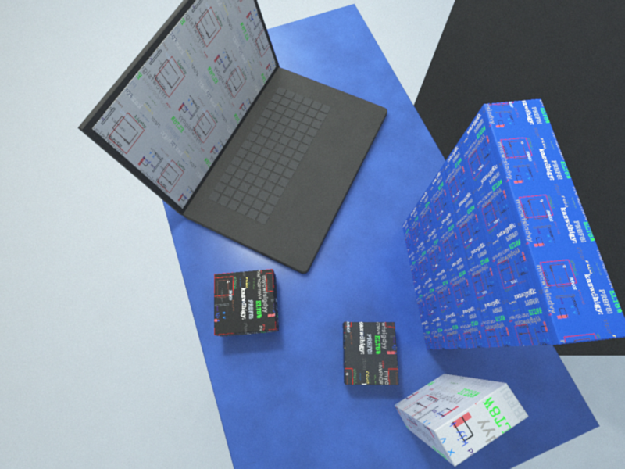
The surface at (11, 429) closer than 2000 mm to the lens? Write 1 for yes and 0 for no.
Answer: 1
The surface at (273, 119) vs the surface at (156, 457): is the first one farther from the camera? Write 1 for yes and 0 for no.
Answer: 0
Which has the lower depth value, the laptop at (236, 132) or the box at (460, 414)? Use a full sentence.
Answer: Checking the laptop at (236, 132) against the box at (460, 414), the one with less depth is the box.
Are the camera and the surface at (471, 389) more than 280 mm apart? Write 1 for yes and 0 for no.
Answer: 1
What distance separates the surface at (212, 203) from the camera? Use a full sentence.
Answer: From the viewpoint of this photo, the surface at (212, 203) is 600 mm away.
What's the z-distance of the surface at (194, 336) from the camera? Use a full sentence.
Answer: In this image, the depth of the surface at (194, 336) is roughly 1396 mm.
